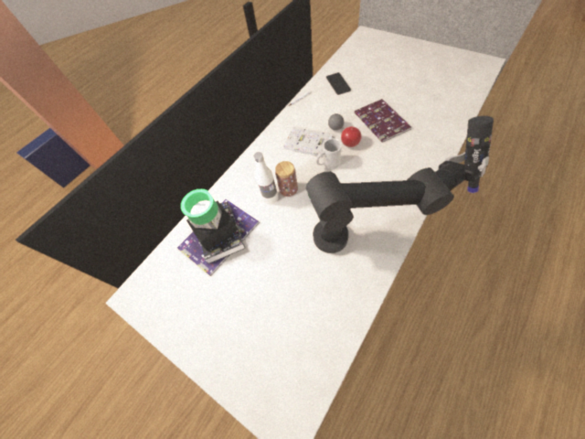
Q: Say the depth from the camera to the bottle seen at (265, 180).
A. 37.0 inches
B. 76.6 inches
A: A
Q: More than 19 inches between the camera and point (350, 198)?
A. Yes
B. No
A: A
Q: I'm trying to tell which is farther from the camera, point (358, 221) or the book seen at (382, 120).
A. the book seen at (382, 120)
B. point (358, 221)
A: A
